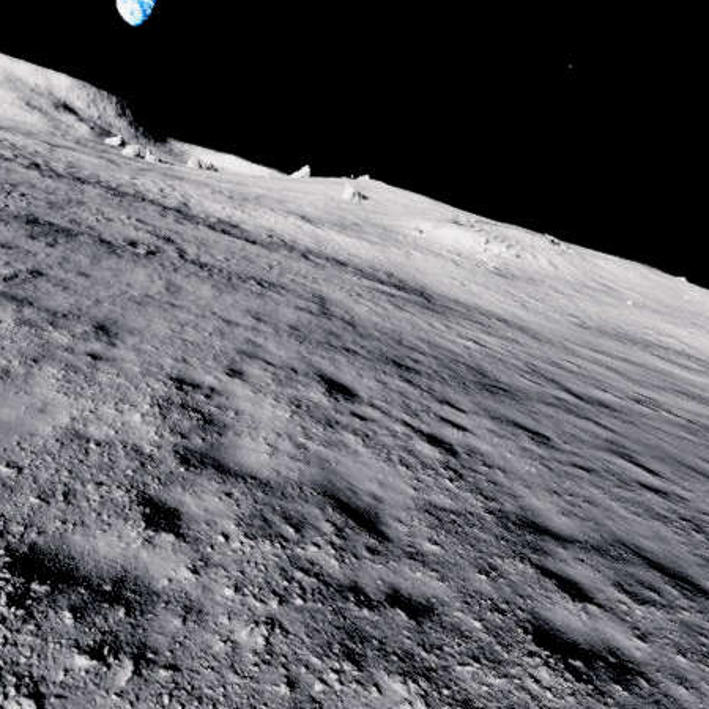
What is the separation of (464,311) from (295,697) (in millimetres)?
24170

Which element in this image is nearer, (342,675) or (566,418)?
(342,675)

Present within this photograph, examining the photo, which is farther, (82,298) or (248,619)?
(82,298)

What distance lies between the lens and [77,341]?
8.23 meters

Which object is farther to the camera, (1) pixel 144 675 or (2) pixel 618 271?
(2) pixel 618 271

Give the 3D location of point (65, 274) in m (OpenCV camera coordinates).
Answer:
(-6.41, -1.84, 11.60)

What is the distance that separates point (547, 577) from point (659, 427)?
1071 centimetres

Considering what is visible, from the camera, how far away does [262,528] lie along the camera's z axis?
197 inches

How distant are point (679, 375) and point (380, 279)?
17.4 m

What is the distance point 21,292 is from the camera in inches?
381

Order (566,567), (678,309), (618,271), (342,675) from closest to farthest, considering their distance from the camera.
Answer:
(342,675)
(566,567)
(678,309)
(618,271)

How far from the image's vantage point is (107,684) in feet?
10.5

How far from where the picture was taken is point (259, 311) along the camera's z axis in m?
13.5

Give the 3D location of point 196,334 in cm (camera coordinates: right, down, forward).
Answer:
(-308, -44, 1017)

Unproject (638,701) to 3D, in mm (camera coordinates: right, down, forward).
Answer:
(2239, 2694, 4089)

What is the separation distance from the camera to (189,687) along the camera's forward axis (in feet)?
10.9

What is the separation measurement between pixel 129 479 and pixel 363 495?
2.51 metres

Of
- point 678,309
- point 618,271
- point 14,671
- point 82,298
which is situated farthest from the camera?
point 618,271

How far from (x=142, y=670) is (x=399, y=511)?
3.22 metres

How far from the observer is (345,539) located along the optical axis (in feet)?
17.0

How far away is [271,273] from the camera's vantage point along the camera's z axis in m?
20.0

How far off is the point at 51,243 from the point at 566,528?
1429cm

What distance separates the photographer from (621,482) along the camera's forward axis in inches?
351
